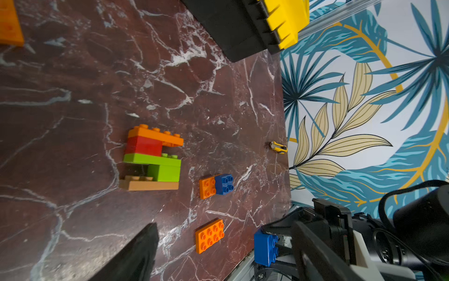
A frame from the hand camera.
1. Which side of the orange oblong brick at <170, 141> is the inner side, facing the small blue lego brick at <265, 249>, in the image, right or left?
Right
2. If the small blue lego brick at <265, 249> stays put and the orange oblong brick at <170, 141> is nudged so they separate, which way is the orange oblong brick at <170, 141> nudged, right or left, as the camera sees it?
Left
